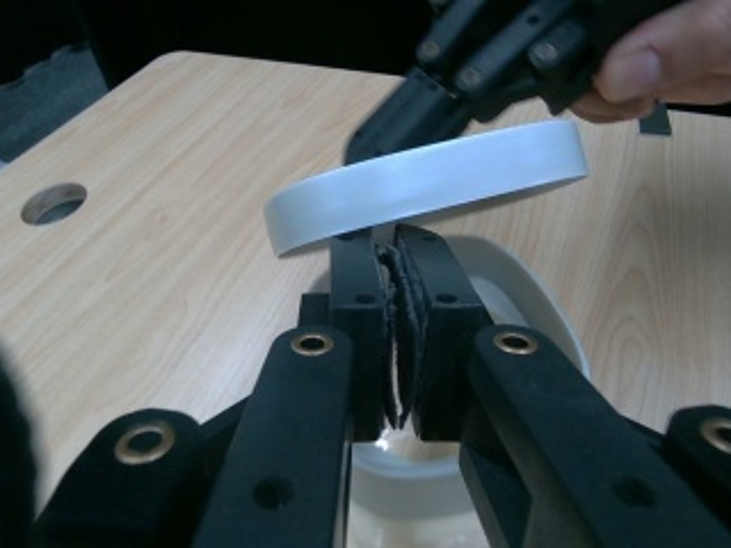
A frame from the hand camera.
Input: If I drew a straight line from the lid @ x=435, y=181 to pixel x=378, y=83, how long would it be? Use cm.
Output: approx 36.0 centimeters
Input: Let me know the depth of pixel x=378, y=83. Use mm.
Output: Approximately 455 millimeters.
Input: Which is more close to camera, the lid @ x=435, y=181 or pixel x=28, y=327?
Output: The lid @ x=435, y=181, it seems.
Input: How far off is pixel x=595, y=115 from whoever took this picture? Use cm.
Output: Roughly 17.9 centimeters.
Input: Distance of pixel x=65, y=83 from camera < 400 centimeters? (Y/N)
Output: Y
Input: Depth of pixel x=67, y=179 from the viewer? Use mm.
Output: Approximately 388 millimeters.
